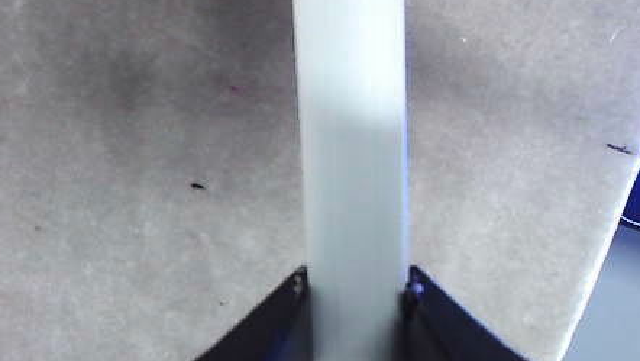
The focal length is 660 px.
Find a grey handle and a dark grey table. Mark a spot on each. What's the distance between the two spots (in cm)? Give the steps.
Grey handle: pixel (351, 97), depth: about 10.8 cm
Dark grey table: pixel (58, 97), depth: about 27.0 cm
Offset across the image: about 12.2 cm
Depth offset = 27.0 - 10.8 = 16.2 cm
Total distance = sqrt(offset across the image^2 + depth offset^2) = sqrt(12.2^2 + 16.2^2) = 20.3 cm
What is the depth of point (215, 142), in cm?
25.7
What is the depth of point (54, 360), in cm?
29.4
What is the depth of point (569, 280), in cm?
23.3
